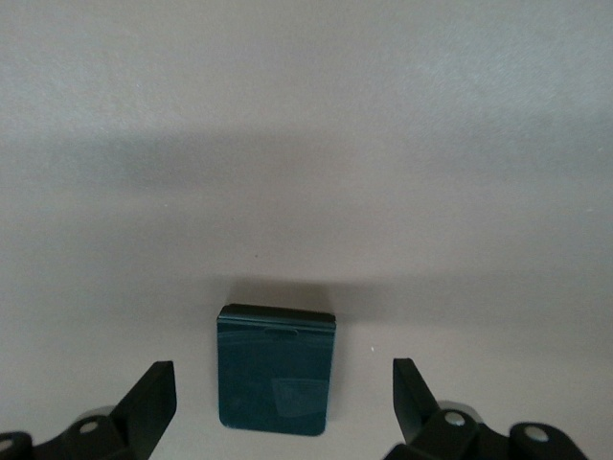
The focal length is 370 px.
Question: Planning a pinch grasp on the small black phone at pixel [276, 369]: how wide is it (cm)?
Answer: 6.8cm

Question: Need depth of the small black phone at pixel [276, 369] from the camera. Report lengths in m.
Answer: 0.223m

